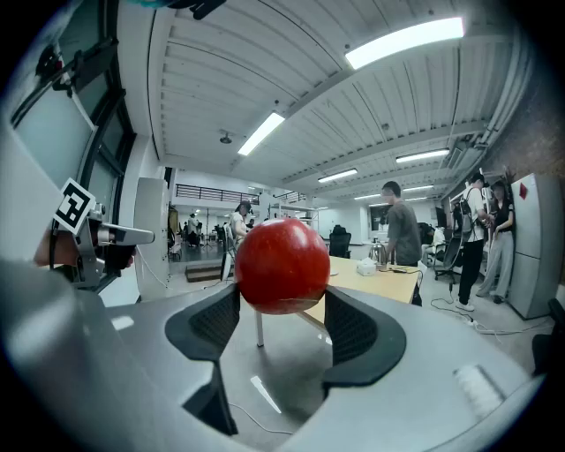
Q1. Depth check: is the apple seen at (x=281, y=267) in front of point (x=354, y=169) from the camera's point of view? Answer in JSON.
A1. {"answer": true}

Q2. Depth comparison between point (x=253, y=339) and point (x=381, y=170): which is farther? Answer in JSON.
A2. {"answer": "point (x=381, y=170)"}

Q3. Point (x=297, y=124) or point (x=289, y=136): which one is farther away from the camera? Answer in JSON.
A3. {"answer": "point (x=289, y=136)"}

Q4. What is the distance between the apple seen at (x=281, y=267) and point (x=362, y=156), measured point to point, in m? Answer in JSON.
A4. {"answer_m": 3.41}

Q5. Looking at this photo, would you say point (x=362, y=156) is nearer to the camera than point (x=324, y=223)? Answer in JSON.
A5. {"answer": true}

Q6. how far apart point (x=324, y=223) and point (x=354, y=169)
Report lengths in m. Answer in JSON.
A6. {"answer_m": 3.49}

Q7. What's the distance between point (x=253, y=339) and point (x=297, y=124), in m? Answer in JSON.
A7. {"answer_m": 3.07}

